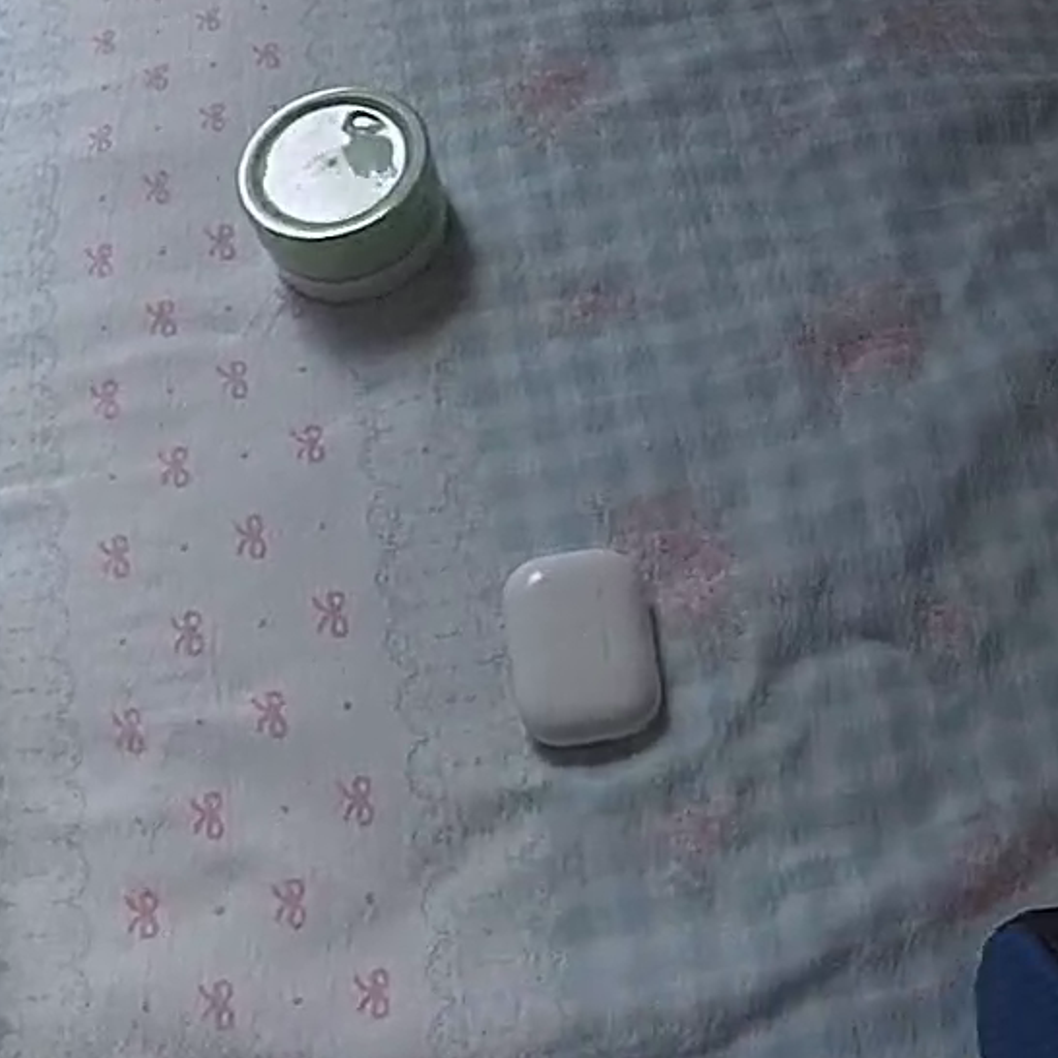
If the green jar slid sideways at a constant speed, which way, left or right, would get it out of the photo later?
right

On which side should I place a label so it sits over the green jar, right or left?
left

